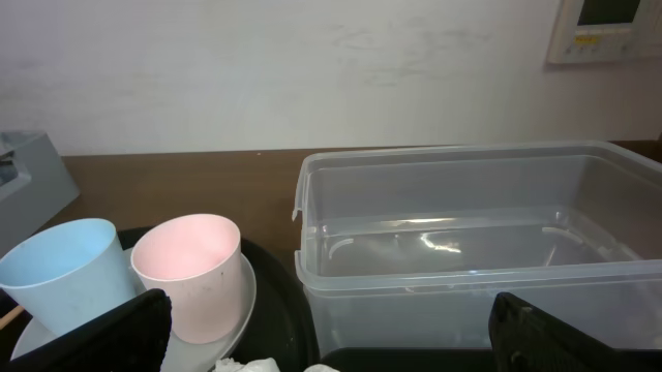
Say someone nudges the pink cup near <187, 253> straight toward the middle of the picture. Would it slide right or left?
right

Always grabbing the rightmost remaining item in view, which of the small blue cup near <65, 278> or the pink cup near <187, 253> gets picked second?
the small blue cup

